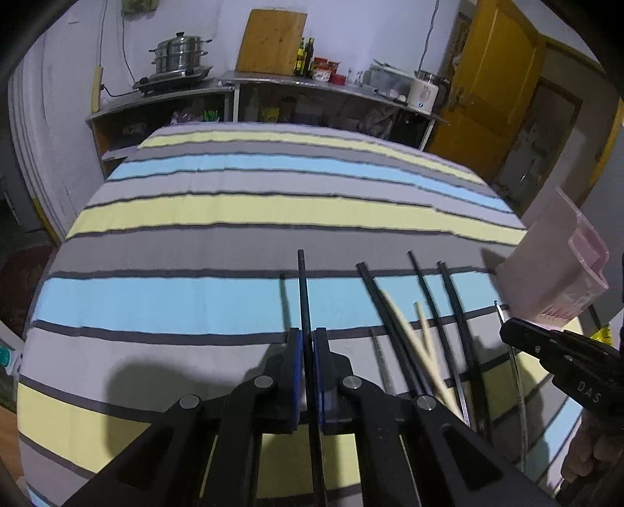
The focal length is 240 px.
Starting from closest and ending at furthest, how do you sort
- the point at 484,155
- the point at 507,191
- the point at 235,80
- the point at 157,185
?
the point at 157,185
the point at 235,80
the point at 484,155
the point at 507,191

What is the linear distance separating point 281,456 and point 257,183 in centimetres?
25.0

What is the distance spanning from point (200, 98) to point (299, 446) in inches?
47.18

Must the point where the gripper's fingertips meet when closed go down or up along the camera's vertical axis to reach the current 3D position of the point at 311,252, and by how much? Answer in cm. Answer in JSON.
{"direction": "up", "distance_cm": 5.1}

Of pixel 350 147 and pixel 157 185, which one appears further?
pixel 350 147

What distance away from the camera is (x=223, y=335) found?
5.58 inches

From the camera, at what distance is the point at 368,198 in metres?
0.266

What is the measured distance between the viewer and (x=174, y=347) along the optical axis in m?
0.129

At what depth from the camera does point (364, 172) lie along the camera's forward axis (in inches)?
12.15

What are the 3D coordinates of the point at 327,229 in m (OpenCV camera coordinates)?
(0.017, -0.040, 0.218)

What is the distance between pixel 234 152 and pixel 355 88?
1.155 metres

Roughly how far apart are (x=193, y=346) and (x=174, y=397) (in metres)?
0.036

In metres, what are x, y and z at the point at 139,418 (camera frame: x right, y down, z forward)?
(-0.100, 0.086, 0.096)

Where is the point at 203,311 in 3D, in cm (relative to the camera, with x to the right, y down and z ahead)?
(-7.1, 2.6, 14.9)

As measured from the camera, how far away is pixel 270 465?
9.9cm

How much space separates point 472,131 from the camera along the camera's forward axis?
43.50 inches

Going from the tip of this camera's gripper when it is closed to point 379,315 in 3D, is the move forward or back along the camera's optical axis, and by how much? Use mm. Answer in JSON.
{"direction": "forward", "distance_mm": 41}

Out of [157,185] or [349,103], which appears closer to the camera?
[157,185]

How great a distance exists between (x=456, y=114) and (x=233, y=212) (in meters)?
1.541

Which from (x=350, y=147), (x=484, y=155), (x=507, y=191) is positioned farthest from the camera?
(x=507, y=191)

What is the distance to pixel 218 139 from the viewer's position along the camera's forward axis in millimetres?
315

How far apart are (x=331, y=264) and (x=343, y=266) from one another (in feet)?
0.033

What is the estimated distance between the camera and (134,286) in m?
0.146

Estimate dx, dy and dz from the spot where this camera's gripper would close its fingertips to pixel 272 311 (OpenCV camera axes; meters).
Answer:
(-0.024, -0.009, 0.028)

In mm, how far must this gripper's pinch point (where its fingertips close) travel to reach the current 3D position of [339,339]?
33

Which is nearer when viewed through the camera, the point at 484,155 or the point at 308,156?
the point at 308,156

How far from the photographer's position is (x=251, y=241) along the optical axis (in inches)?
7.61
